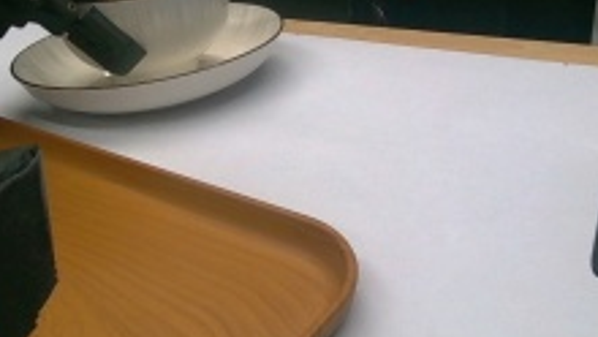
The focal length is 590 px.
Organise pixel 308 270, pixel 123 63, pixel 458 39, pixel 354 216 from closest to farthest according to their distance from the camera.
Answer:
pixel 308 270, pixel 354 216, pixel 123 63, pixel 458 39

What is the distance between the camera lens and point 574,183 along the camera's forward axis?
0.249 metres

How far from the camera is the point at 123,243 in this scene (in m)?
0.231

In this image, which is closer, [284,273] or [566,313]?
[566,313]

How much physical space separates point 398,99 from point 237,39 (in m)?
0.135

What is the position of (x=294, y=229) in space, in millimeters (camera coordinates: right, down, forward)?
(-2, 22, 217)

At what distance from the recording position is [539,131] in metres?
0.291

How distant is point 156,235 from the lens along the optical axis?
0.770 ft

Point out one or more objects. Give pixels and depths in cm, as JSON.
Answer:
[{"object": "bowl", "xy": [161, 6], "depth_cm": 32.3}]

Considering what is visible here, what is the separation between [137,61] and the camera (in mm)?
336

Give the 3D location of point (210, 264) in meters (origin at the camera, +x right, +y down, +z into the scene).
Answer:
(-0.032, 0.035, 0.216)

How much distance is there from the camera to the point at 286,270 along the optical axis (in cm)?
21.0

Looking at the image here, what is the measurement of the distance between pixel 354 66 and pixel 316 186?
154mm

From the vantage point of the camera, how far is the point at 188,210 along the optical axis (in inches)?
9.75

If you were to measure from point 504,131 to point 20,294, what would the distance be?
25.6cm

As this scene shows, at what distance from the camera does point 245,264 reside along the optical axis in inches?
8.44

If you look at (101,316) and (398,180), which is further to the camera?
(398,180)

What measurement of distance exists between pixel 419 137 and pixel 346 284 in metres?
0.132
